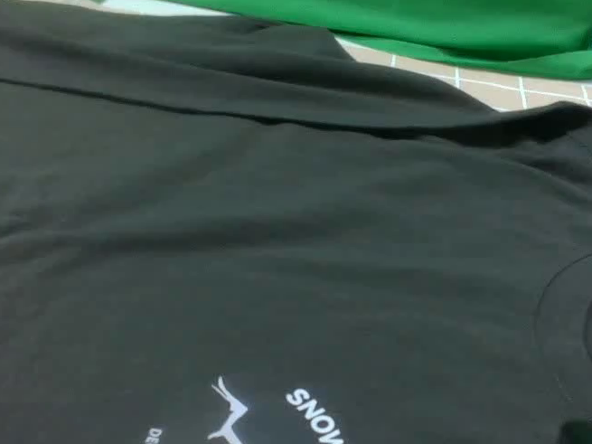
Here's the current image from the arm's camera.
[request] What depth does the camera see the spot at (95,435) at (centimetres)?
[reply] 29.8 cm.
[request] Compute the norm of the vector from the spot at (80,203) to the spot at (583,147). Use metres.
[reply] 0.299 m.
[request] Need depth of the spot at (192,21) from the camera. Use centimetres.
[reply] 61.2 cm.
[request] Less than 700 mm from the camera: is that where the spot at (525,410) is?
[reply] Yes.
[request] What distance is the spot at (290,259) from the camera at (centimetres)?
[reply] 39.4 cm.
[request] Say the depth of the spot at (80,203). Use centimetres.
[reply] 41.9 cm.
